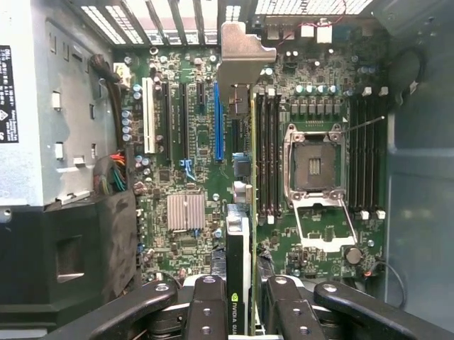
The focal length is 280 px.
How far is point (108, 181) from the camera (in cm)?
27.3
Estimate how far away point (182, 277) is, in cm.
34.2
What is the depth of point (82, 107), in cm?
25.3
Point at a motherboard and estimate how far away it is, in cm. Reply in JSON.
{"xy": [322, 90], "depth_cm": 32.7}
